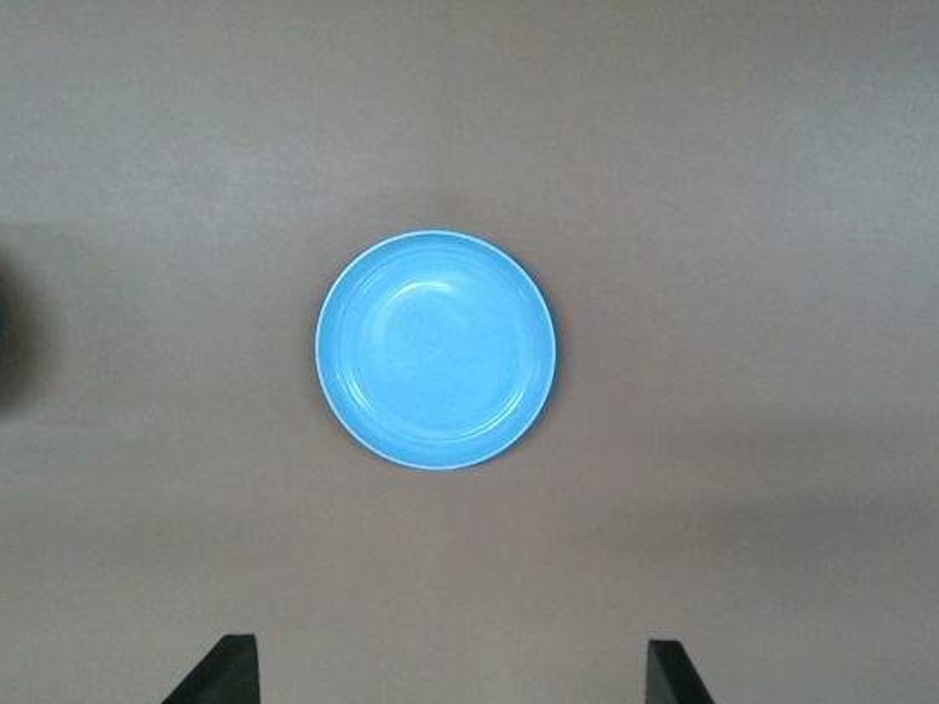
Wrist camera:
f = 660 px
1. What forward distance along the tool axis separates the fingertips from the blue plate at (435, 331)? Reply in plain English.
The forward offset of the blue plate at (435, 331) from the gripper's fingertips along the approach axis is 40.9 cm.
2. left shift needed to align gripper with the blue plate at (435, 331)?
Yes.
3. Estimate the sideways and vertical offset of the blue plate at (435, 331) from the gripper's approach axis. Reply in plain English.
The sideways and vertical offset from the gripper's axis to the blue plate at (435, 331) is 4.2 cm left and 8.1 cm up.
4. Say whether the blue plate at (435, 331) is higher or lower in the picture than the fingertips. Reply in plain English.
In the picture, the blue plate at (435, 331) appears higher than the fingertips.
